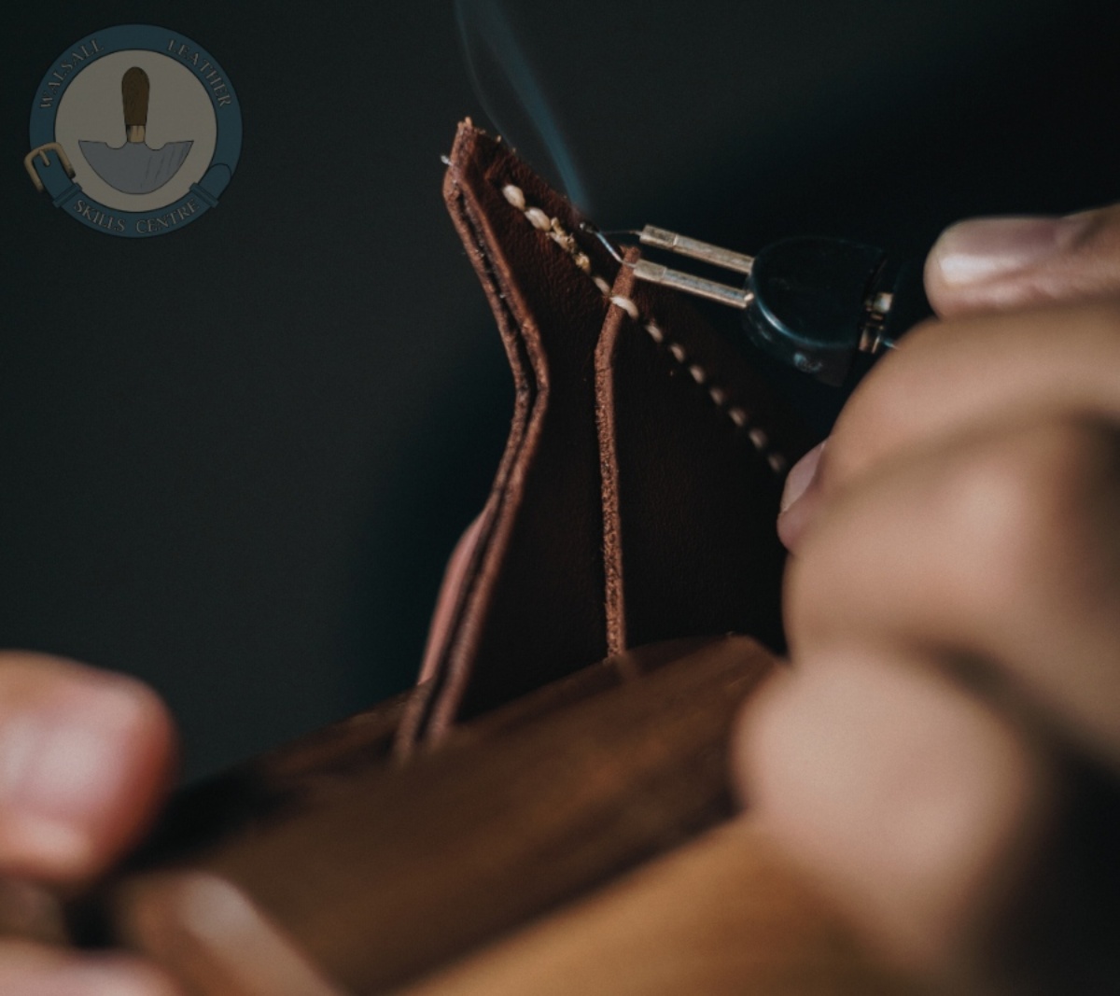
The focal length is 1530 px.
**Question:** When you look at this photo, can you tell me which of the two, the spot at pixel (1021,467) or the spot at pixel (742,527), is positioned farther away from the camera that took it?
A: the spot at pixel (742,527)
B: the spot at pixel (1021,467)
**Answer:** A

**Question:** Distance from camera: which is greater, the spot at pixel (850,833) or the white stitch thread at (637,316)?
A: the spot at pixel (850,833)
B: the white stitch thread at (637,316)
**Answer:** B

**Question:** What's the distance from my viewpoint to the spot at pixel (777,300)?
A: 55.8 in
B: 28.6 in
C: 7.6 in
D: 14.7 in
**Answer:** C

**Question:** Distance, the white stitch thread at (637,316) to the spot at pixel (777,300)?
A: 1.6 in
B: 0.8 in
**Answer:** B

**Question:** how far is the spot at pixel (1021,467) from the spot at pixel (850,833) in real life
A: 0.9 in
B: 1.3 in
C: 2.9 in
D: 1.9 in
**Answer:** B

